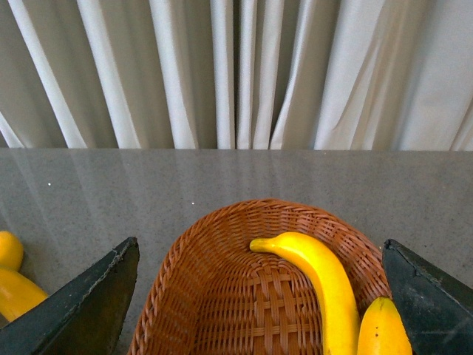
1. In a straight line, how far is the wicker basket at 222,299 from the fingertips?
264 mm.
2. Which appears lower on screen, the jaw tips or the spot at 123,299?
The spot at 123,299.
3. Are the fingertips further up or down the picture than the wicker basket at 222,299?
Up.
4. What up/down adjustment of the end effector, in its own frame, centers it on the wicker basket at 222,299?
Down: 217 mm.
